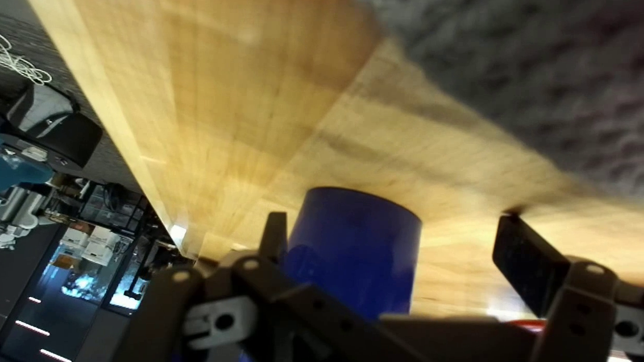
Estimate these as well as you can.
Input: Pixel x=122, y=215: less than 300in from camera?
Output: yep
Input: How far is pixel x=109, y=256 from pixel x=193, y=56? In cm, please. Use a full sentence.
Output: The distance of pixel x=109, y=256 from pixel x=193, y=56 is about 556.6cm.
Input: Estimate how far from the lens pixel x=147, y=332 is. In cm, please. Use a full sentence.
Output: Pixel x=147, y=332 has a depth from the camera of 8.5cm.
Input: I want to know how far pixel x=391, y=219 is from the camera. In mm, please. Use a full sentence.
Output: The range from the camera to pixel x=391, y=219 is 178mm.
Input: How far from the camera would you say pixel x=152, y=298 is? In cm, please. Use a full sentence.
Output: Along the camera's viewing axis, pixel x=152, y=298 is 9.6cm out.
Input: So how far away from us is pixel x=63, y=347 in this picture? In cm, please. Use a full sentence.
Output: From where the picture was taken, pixel x=63, y=347 is about 464.9cm away.
